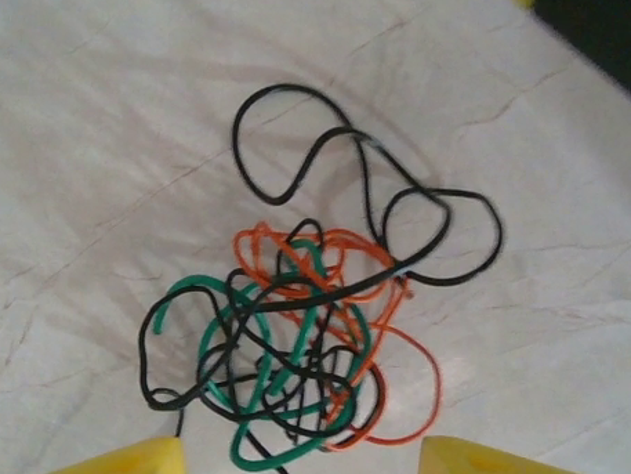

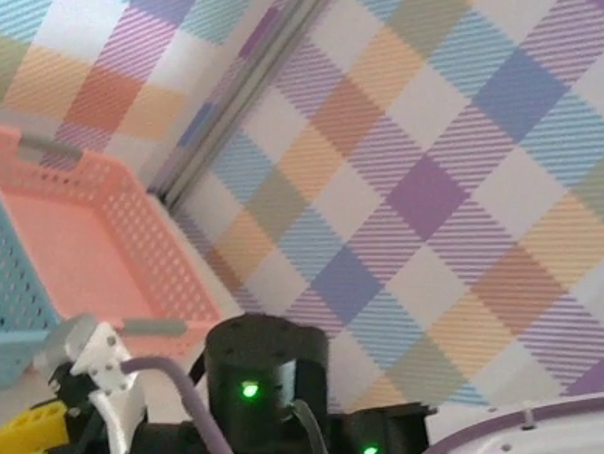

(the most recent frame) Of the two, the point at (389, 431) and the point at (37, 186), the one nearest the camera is the point at (389, 431).
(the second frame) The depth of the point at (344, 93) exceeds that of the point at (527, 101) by 13.8 centimeters.
